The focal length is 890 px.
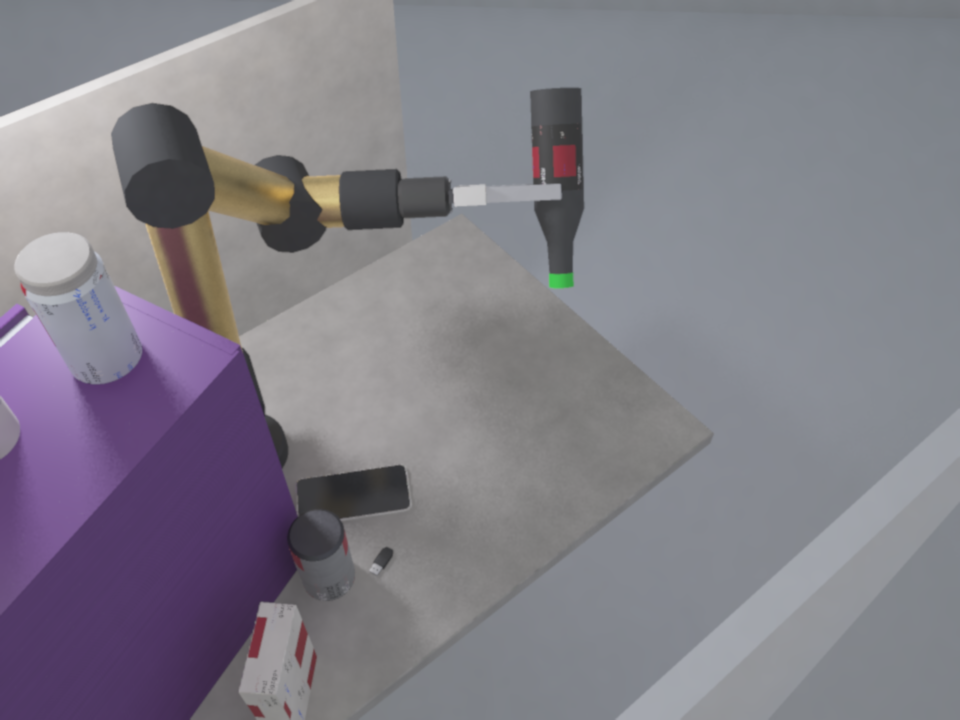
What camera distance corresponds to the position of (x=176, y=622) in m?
0.90

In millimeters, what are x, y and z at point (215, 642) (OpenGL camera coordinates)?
(-296, -316, -1001)

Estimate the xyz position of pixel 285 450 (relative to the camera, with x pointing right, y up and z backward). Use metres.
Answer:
(-0.264, -0.123, -1.214)

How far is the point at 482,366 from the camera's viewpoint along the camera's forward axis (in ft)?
4.36

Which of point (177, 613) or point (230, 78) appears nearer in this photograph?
point (177, 613)

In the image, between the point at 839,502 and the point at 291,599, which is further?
the point at 839,502

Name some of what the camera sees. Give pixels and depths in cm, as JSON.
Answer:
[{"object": "USB stick", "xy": [381, 560], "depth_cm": 113.1}, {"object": "bottle", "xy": [561, 169], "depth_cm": 103.4}]

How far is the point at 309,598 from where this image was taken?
43.64 inches

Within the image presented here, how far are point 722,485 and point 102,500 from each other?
5.095 ft

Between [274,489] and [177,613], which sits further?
[274,489]

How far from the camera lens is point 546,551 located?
45.18 inches

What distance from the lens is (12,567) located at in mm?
683

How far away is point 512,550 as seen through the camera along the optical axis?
3.768 feet

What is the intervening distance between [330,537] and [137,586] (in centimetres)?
25.5

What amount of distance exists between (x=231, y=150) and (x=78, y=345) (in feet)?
2.27

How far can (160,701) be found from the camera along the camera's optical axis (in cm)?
93.9

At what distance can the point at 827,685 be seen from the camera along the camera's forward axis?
5.704 feet

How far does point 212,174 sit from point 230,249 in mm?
640
